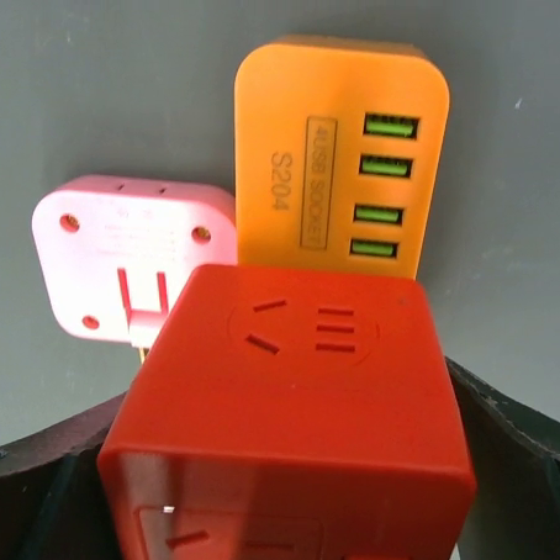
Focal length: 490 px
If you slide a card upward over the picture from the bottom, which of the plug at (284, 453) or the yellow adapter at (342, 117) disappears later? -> the yellow adapter
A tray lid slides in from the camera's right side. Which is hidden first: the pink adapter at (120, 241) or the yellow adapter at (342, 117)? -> the yellow adapter
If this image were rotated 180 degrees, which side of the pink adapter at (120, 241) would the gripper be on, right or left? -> left
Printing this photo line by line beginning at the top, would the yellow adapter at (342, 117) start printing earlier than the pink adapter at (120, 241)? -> yes
